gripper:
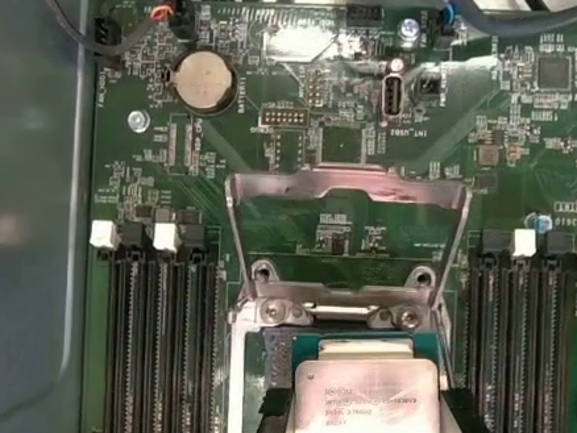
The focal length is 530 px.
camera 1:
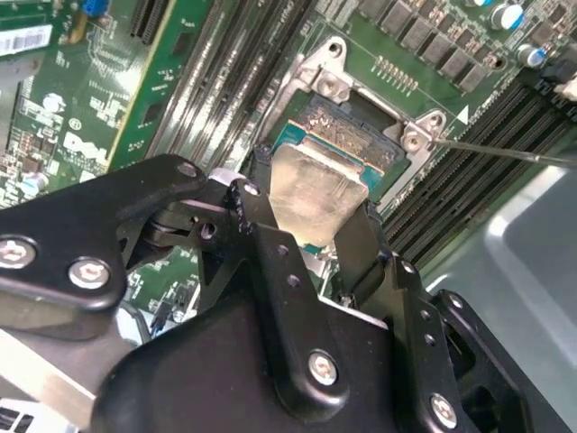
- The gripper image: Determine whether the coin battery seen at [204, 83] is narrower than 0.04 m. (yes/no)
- yes
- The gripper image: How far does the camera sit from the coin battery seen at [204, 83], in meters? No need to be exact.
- roughly 0.18 m
